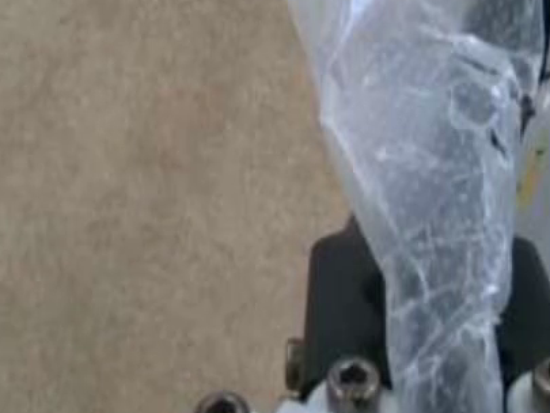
The estimated depth of point (197, 205) from the camera is 21 inches.
The actual distance between point (197, 205) and point (251, 175) is close to 2 inches.
distance from point (79, 122) to point (322, 175) is roughly 8 inches
The photo places point (129, 260) at a depth of 19 inches.
